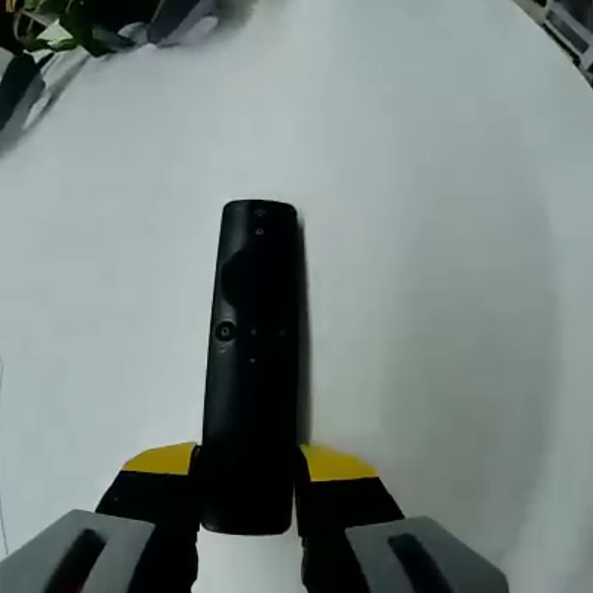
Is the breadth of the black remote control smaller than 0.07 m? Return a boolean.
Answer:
True
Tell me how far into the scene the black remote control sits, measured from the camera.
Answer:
0.107 m.
